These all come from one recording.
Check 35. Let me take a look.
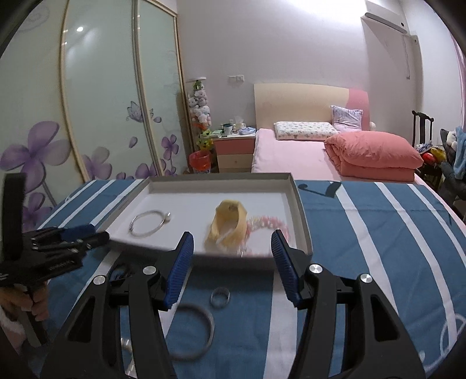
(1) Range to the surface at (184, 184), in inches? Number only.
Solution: 15.1
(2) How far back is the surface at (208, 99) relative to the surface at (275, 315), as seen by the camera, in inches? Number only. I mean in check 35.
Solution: 72.9
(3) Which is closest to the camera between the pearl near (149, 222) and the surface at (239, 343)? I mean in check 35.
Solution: surface at (239, 343)
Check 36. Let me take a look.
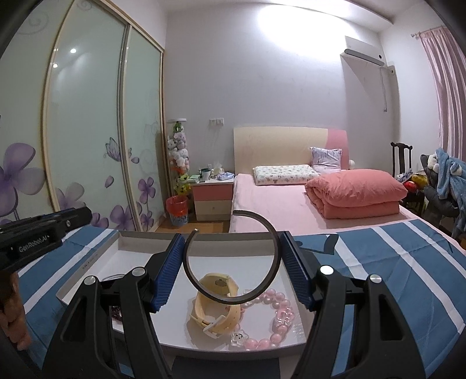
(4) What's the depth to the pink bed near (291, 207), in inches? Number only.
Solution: 46.9
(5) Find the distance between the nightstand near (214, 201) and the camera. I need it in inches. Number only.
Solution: 74.9
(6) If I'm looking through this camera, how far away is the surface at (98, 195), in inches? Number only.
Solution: 39.8
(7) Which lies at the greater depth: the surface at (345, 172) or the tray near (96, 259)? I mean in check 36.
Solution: surface at (345, 172)
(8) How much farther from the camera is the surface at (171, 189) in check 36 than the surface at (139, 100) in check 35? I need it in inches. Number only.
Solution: 36.7
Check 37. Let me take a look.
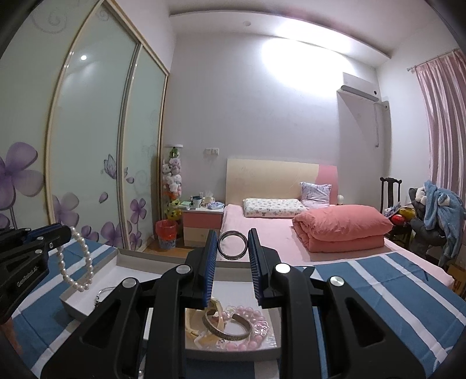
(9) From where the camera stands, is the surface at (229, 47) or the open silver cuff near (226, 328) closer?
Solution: open silver cuff near (226, 328)
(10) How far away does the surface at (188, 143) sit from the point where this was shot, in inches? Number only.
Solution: 84.5
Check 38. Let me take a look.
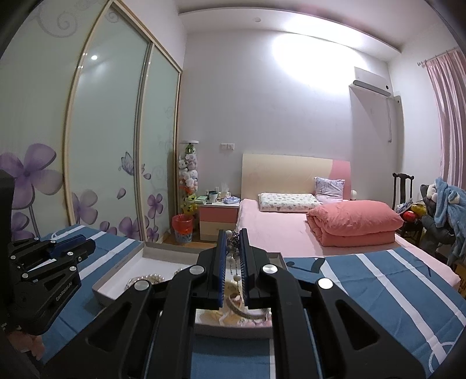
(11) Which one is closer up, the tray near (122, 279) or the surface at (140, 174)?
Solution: tray near (122, 279)
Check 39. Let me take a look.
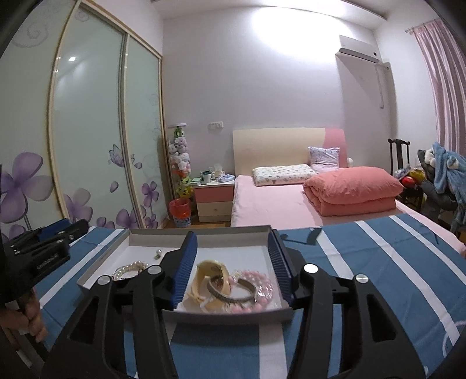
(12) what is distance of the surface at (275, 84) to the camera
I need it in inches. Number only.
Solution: 74.7
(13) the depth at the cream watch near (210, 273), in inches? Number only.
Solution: 9.6
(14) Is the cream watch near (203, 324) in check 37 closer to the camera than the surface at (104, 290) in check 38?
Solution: yes
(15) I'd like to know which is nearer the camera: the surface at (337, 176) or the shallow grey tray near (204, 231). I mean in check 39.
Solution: shallow grey tray near (204, 231)
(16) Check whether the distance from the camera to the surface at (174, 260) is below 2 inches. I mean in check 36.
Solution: no
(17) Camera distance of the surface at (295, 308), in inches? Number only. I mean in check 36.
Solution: 6.7
